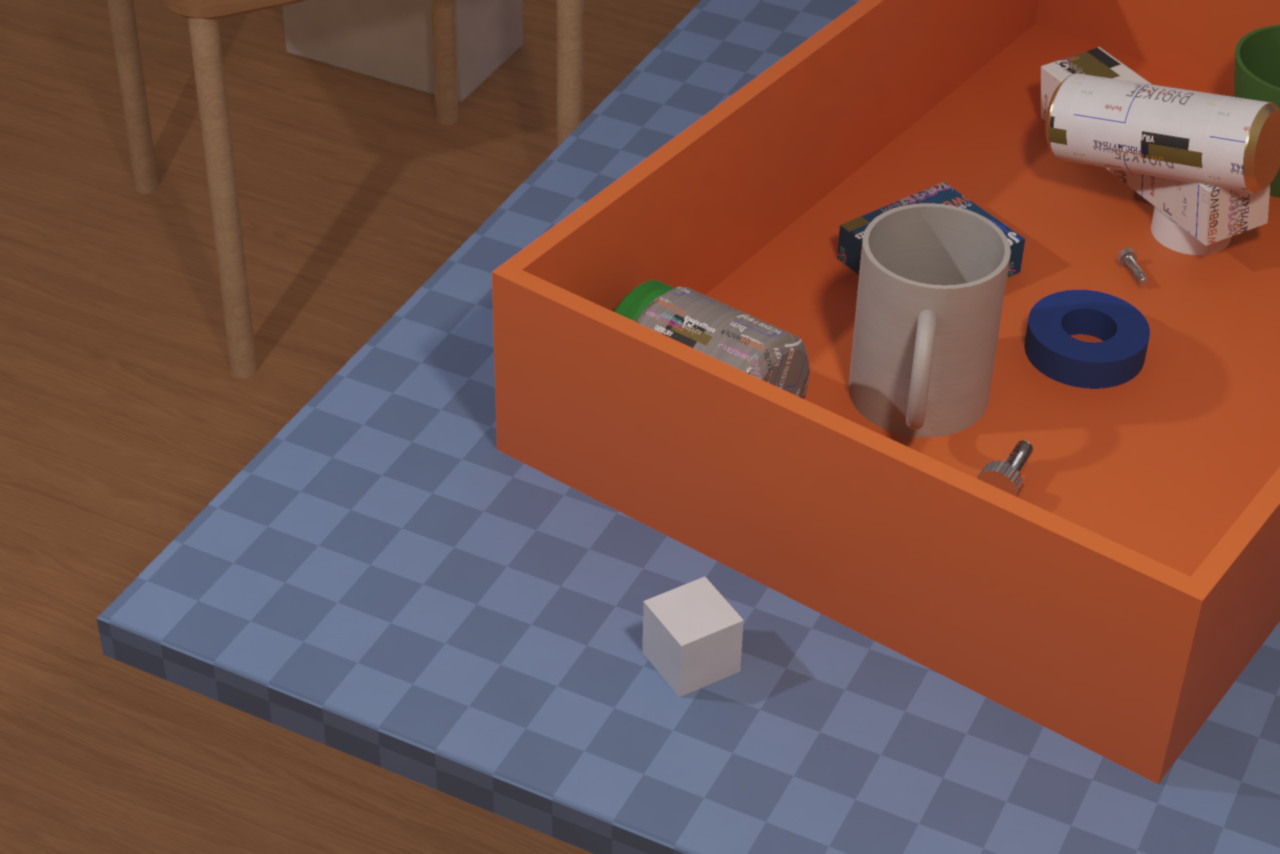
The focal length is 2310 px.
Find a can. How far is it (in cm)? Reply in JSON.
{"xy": [1165, 132], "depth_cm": 135.2}
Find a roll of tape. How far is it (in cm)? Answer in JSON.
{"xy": [1083, 356], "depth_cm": 130.3}
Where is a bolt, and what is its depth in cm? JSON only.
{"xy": [1130, 262], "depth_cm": 139.3}
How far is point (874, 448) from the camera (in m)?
1.086
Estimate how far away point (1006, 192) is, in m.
1.463
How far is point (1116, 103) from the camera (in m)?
1.372
